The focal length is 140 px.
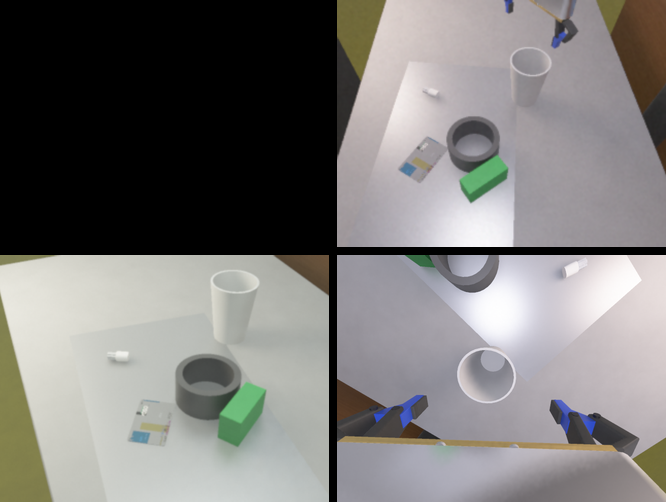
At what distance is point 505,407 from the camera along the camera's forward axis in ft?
1.089

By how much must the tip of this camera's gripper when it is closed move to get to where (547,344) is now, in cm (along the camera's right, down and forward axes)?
(10.3, -8.8, 15.6)

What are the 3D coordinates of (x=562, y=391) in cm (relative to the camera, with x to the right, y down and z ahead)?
(13.8, 3.0, 31.5)

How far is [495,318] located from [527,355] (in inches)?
3.76

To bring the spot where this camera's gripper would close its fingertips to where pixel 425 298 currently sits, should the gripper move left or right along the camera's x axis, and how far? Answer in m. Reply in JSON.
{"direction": "left", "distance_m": 0.127}

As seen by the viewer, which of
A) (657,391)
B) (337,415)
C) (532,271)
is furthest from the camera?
(337,415)

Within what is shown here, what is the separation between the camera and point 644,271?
0.235 meters

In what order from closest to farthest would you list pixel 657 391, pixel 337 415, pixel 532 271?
pixel 532 271 → pixel 657 391 → pixel 337 415

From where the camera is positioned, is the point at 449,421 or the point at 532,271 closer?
the point at 532,271

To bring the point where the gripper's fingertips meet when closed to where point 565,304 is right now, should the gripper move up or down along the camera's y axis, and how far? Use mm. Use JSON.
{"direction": "up", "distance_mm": 155}

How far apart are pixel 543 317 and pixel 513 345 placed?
0.074 meters

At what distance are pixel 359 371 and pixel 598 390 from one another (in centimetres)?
53.2

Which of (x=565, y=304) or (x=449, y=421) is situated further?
(x=449, y=421)

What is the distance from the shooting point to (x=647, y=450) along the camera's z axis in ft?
4.975

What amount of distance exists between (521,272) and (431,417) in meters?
0.361

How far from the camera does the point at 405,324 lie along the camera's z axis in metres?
0.272

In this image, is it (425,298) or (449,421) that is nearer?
(425,298)

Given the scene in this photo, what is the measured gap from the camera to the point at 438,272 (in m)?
0.242

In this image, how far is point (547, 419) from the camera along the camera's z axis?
13.43 inches

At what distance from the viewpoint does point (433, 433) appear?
364 millimetres

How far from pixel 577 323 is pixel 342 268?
42.9 cm

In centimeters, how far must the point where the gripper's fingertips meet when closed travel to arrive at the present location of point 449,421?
26.9

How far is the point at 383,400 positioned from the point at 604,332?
0.501 m

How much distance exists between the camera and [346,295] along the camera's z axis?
0.843 feet

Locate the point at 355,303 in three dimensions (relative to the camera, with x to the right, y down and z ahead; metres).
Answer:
(-0.272, -0.140, 0.262)

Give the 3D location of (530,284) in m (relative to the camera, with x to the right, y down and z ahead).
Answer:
(0.051, -0.164, 0.245)

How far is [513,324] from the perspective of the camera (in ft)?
0.878
